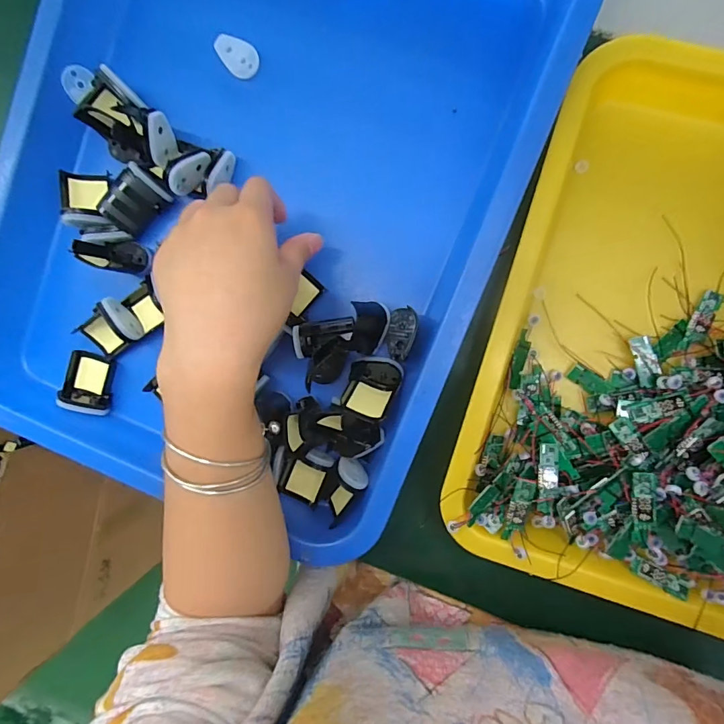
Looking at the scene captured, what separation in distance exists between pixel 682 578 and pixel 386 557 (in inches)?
7.49

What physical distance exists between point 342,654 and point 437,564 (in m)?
0.10

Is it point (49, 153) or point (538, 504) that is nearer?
point (538, 504)

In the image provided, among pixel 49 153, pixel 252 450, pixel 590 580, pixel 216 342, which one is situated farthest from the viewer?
pixel 49 153

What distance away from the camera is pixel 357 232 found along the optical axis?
0.32 meters

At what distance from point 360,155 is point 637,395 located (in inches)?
10.09

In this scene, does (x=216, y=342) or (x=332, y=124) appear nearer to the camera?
(x=216, y=342)

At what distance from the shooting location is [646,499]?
10.27 inches

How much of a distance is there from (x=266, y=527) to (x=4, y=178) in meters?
0.30

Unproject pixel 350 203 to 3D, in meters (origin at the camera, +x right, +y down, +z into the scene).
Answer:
(-0.009, -0.118, 0.320)

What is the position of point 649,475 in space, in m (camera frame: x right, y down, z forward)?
(0.174, 0.069, 0.261)

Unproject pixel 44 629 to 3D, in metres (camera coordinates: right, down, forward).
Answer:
(-0.490, 0.413, 0.665)

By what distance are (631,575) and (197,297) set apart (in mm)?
309

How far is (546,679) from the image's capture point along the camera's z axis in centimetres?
21.6

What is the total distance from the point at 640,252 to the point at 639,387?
0.293ft

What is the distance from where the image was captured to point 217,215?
22.4 cm

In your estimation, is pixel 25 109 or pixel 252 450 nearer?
pixel 252 450

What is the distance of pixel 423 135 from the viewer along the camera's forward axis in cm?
31.0

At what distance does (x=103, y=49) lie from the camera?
30.6 cm

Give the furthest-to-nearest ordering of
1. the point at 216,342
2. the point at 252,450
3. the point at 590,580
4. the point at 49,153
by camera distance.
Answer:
1. the point at 49,153
2. the point at 590,580
3. the point at 252,450
4. the point at 216,342

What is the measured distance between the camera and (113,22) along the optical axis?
303mm

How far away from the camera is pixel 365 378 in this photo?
0.990 ft

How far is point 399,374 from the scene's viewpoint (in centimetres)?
29.7
